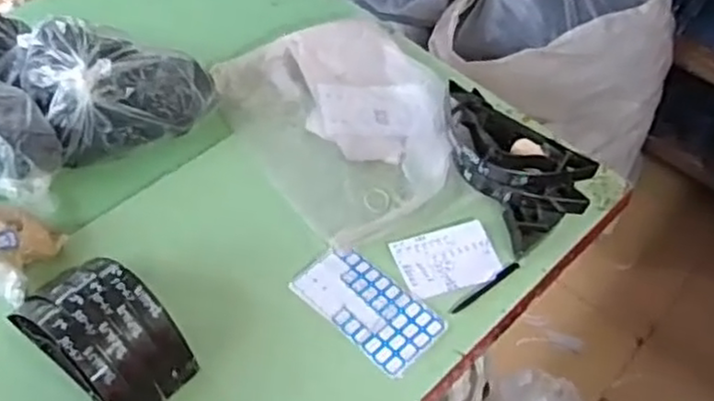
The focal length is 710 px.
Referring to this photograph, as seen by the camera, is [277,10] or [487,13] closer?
[277,10]

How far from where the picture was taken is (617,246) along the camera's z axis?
218.0 centimetres

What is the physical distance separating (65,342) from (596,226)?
854 mm

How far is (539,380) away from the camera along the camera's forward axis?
3.658 feet

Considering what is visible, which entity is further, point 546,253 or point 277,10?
point 277,10

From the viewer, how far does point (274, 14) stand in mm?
1547

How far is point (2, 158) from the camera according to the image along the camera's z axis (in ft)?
3.16

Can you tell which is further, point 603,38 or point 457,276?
point 603,38

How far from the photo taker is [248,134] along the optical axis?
119.0 cm

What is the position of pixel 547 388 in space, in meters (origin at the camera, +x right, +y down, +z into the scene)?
(0.280, 0.284, 1.093)

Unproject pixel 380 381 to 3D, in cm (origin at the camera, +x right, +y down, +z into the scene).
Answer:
(2.9, 24.2, 94.5)

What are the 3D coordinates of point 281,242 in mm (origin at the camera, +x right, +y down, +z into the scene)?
(-117, 64, 1068)

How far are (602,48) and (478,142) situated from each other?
85.0cm

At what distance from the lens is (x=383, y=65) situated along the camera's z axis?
51.68 inches

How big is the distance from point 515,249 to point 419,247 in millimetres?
147

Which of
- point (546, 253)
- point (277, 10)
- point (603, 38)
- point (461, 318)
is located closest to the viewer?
point (461, 318)

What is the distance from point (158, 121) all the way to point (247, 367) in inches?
16.54

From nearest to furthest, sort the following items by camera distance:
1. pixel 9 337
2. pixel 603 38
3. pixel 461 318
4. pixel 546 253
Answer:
pixel 9 337 → pixel 461 318 → pixel 546 253 → pixel 603 38

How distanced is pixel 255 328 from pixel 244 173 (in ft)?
0.95

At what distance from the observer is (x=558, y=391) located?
109.4 cm

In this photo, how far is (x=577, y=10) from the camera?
183.5 centimetres

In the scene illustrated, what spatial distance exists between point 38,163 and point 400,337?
0.58 meters

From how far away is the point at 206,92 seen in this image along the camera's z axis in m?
1.18
